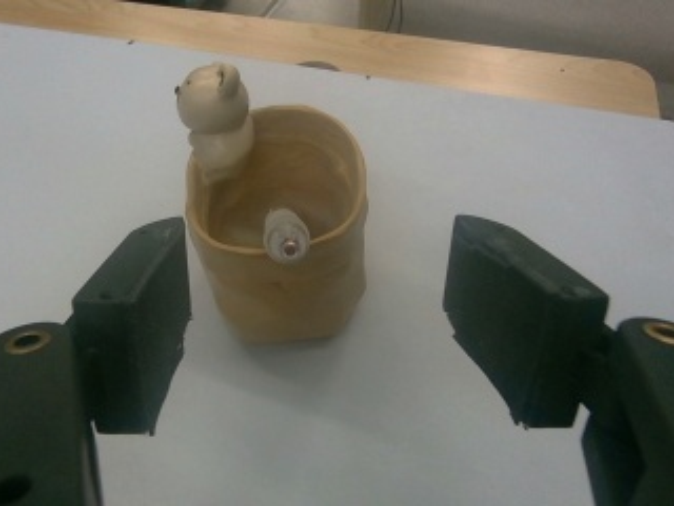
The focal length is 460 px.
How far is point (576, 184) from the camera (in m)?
0.256
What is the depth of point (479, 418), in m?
0.185
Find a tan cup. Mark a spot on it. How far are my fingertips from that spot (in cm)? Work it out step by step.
Where the fingertips would meet: pixel (321, 279), depth ≈ 11.2 cm
Tan cup: pixel (285, 302), depth ≈ 17.2 cm
Forward = object depth − fingertip depth = 17.2 − 11.2 = 6.0 cm
Right of the fingertips ≈ -0.9 cm
Down from the fingertips ≈ 1.2 cm
Straight-line distance = √(forward² + right² + down²) = √(6.0² + (-0.9)² + 1.2²) = 6.2 cm
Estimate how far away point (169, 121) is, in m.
0.310
